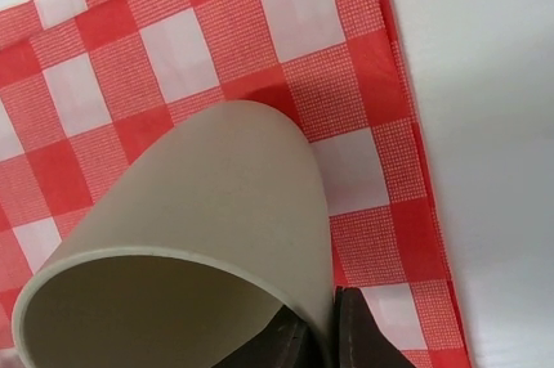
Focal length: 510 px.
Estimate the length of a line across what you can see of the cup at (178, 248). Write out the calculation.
Actual span ≈ 7.6 cm
Edges: (37, 273), (329, 223)
Span in pixels = √((329 - 37)² + (273 - 223)²) = 296 px
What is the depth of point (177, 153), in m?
0.142
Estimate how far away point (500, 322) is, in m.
0.206
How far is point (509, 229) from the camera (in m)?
0.195
